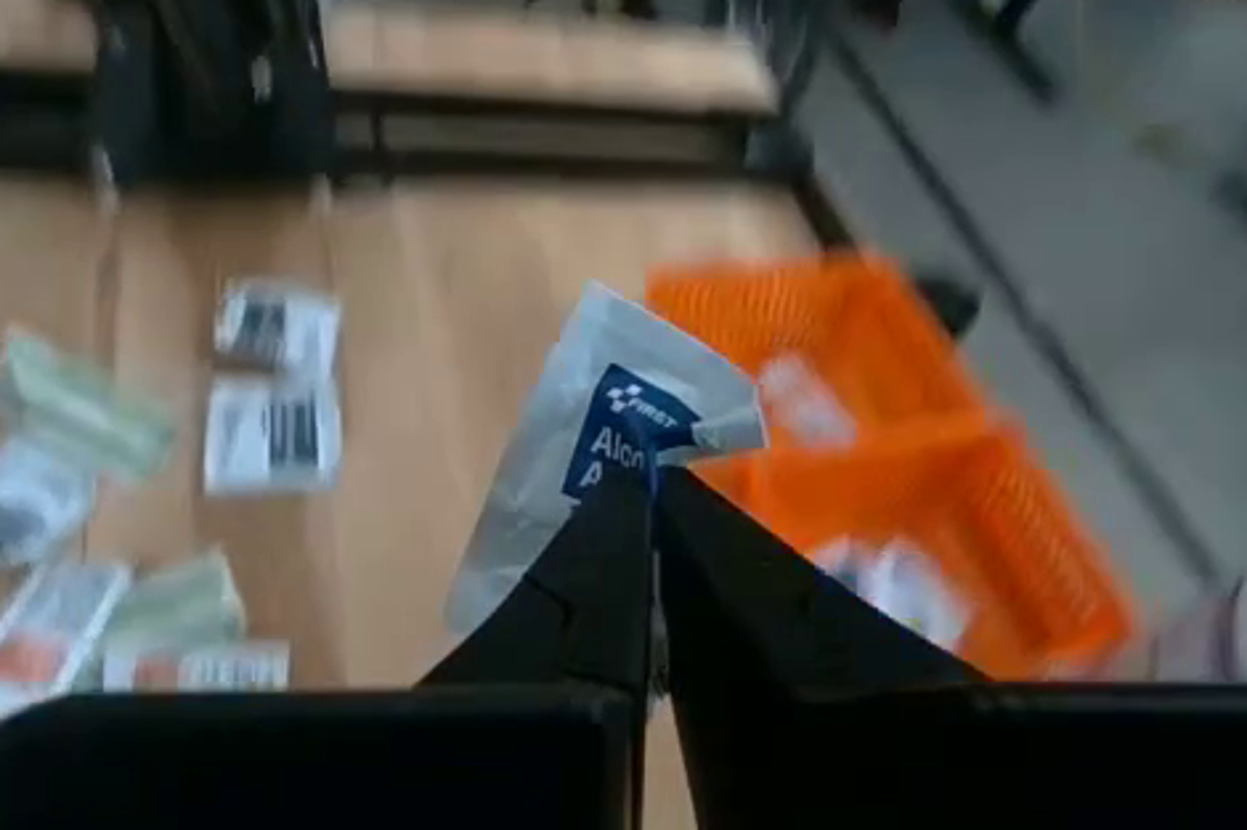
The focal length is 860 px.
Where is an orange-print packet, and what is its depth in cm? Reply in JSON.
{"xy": [43, 640], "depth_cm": 29.9}
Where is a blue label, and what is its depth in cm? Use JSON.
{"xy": [640, 420], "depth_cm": 11.2}
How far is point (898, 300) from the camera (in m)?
0.468
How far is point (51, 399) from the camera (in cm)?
35.5
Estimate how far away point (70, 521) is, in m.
0.328
